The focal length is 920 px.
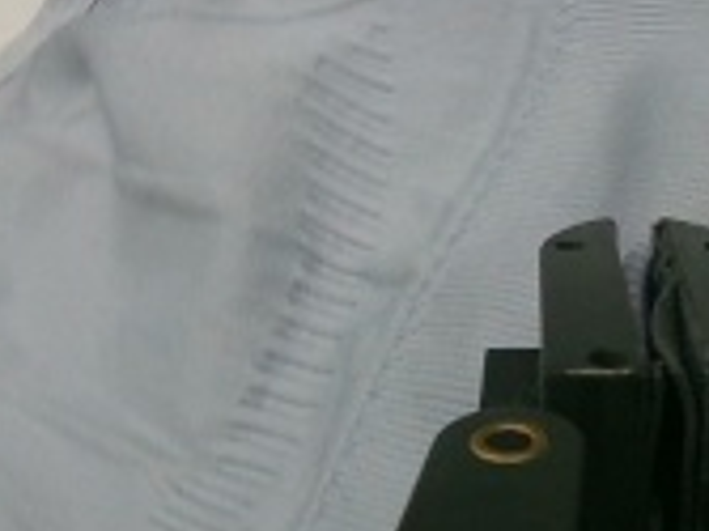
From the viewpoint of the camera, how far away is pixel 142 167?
0.219 m

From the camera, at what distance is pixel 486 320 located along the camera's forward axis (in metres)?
0.151

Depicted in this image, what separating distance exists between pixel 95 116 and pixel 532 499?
0.648ft

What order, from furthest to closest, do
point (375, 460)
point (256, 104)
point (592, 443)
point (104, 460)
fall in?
point (256, 104) → point (104, 460) → point (375, 460) → point (592, 443)

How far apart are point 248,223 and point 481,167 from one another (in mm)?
50

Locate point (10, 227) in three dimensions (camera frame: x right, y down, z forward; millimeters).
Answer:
(-77, -8, 239)

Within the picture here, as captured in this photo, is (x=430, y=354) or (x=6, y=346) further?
(x=6, y=346)

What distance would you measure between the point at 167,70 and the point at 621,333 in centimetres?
17.1

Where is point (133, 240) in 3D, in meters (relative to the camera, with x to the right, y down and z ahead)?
(-0.045, -0.005, 0.213)

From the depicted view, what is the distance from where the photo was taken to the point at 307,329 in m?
0.175

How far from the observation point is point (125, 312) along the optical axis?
0.204 meters

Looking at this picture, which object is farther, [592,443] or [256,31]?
[256,31]

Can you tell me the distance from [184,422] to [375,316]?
0.042 m

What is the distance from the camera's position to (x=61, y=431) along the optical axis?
0.197m

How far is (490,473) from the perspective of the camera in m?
0.069

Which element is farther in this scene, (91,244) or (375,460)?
(91,244)

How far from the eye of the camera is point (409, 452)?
14.7cm

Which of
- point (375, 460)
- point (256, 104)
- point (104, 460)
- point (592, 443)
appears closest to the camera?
point (592, 443)

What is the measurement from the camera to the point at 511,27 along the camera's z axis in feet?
0.613

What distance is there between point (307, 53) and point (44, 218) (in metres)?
0.074

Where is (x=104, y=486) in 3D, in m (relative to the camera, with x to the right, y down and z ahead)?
(-0.045, 0.041, 0.182)

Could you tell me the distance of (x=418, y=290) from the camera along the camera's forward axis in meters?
0.165

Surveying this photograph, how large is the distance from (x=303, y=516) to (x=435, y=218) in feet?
0.188
